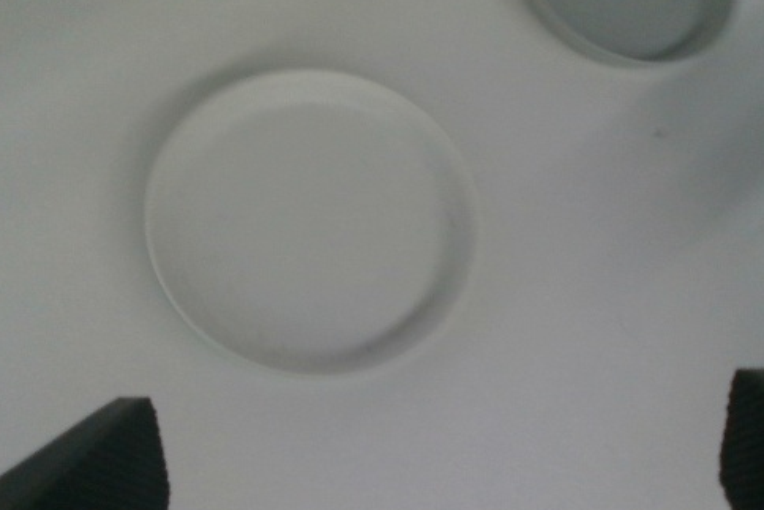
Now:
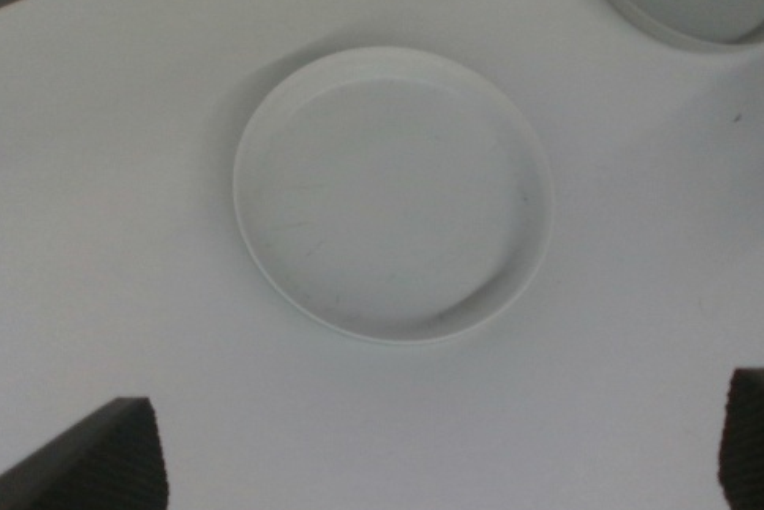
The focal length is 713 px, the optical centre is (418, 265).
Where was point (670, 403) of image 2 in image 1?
[594, 423]
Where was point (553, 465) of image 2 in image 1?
[481, 492]
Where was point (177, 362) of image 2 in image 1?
[91, 409]
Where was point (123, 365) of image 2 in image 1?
[33, 415]
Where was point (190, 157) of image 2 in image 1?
[99, 187]
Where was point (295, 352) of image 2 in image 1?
[218, 392]
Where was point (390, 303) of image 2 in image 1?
[316, 336]
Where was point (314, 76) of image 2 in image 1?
[232, 98]
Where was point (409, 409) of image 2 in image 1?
[337, 445]
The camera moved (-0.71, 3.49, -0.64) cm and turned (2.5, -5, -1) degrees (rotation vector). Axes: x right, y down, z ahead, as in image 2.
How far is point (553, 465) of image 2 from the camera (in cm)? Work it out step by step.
Match in image 1: (481, 492)
Lens distortion: small
Without the rotation = (481, 492) rotated by (-2.5, 5, 1) degrees = (541, 531)
Disparity in y = 531 − 465 = 66 px
Pixels from centre = 531 − 265 = 266 px
Depth = (focal length × move down − pixels from centre × move ahead) ÷ disparity = (713 × 3.49 − 266 × (-0.64)) ÷ 66 = (2488.37 − (-170.24)) ÷ 66 = 2658.61 ÷ 66 = 40.3 cm
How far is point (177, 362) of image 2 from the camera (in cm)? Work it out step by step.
Match in image 1: (91, 409)
Lens distortion: small
Without the rotation = (91, 409) rotated by (-2.5, 5, 1) degrees = (158, 431)
Disparity in y = 431 − 362 = 69 px
Pixels from centre = 431 − 265 = 166 px
Depth = (focal length × move down − pixels from centre × move ahead) ÷ disparity = (713 × 3.49 − 166 × (-0.64)) ÷ 69 = (2488.37 − (-106.24)) ÷ 69 = 2594.61 ÷ 69 = 37.6 cm
